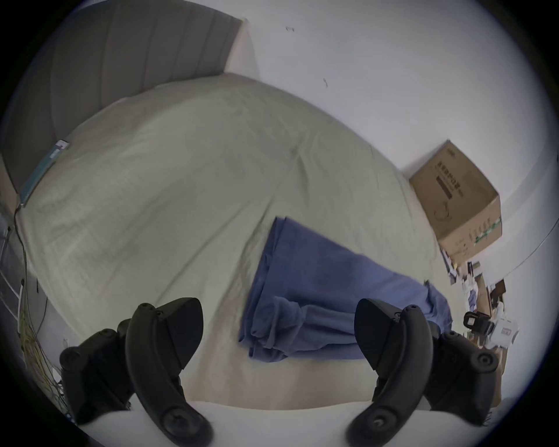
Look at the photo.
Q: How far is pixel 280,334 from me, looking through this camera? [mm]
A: 147 millimetres
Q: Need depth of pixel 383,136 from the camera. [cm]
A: 85.5 centimetres
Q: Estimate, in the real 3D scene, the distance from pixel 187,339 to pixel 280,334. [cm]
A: 11.0 centimetres
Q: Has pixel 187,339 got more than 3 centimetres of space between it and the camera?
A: yes
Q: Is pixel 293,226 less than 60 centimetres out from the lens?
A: yes
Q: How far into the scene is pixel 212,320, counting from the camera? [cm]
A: 13.2 centimetres
